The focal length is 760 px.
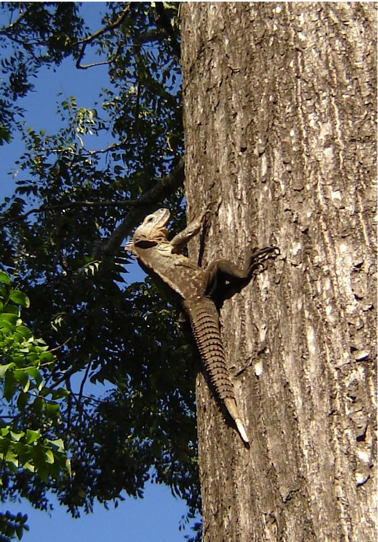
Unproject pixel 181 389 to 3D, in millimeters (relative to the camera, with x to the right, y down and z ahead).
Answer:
(-61, 1040, 6617)

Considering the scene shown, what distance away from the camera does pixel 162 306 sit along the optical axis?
22.9 feet

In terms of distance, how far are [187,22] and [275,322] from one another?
1394mm

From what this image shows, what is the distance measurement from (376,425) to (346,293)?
34 cm

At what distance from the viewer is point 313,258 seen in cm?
198

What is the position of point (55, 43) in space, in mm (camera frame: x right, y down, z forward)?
(-1597, -2724, 9070)

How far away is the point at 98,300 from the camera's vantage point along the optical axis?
20.5ft

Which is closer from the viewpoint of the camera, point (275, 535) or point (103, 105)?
point (275, 535)

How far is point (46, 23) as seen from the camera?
9.28 meters

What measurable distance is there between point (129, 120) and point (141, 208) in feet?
4.59

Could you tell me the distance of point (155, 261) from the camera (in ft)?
13.1

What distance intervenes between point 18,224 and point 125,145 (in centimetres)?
157

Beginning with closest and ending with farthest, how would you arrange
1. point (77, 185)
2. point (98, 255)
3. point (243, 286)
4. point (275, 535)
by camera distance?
1. point (275, 535)
2. point (243, 286)
3. point (98, 255)
4. point (77, 185)

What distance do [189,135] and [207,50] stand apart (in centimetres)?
30

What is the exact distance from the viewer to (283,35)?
7.69 ft

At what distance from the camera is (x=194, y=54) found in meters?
2.74

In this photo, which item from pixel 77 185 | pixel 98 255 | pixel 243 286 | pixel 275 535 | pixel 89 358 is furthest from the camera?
pixel 77 185

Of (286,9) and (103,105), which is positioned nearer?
(286,9)

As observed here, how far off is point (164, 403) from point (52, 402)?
2.76 metres

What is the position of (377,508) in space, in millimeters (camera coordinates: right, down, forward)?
(410, 519, 1650)

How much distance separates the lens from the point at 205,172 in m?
2.53

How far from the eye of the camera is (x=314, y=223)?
6.63 ft

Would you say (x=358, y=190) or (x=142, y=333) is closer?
(x=358, y=190)
